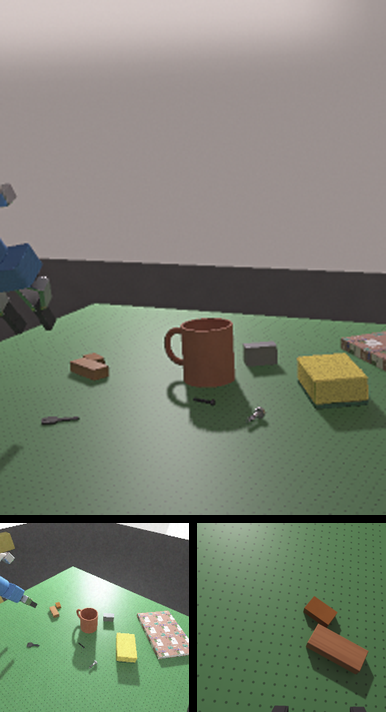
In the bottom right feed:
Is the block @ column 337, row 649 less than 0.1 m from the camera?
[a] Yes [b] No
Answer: b
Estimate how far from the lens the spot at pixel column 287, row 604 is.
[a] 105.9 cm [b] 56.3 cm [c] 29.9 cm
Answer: c
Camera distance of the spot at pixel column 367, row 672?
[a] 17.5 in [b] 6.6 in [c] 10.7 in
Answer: c
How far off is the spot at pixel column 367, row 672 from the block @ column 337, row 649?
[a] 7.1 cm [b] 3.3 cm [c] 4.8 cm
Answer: c
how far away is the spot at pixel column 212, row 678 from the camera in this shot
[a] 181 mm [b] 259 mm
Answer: b
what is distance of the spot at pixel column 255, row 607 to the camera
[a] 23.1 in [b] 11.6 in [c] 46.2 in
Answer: b
